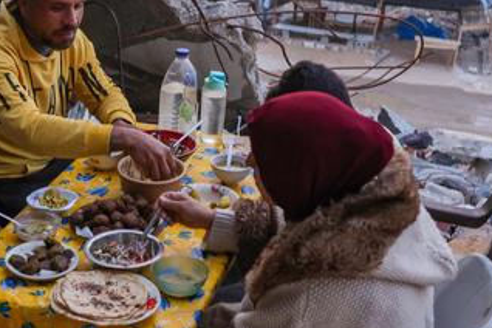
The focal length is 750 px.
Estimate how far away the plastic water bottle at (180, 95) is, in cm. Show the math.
Edge pixels: (178, 47), (177, 131)
Physical size: about 38.8 cm
Size in the image = sqrt((178 - 177)^2 + (131 - 47)^2) = 84 px
Distance from the camera = focal length * physical size / size in the image = 750 * 38.8 / 84 = 346.4 cm
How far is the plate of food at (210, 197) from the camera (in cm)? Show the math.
Edge pixels: (187, 186), (236, 202)
Physical size: about 18.0 cm
Size in the image = sqrt((236 - 187)^2 + (202 - 186)^2) = 52 px
Distance from the camera = focal length * physical size / size in the image = 750 * 18.0 / 52 = 259.6 cm
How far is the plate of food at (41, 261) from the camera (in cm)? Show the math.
Edge pixels: (4, 265), (78, 258)
Physical size: about 20.8 cm
Size in the image = sqrt((78 - 4)^2 + (265 - 258)^2) = 74 px
Distance from the camera = focal length * physical size / size in the image = 750 * 20.8 / 74 = 210.8 cm
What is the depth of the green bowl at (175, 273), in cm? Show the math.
Edge pixels: (149, 275), (207, 275)
Physical size: about 16.7 cm
Size in the image = 207 - 149 = 58 px
Distance from the camera = focal length * physical size / size in the image = 750 * 16.7 / 58 = 215.9 cm
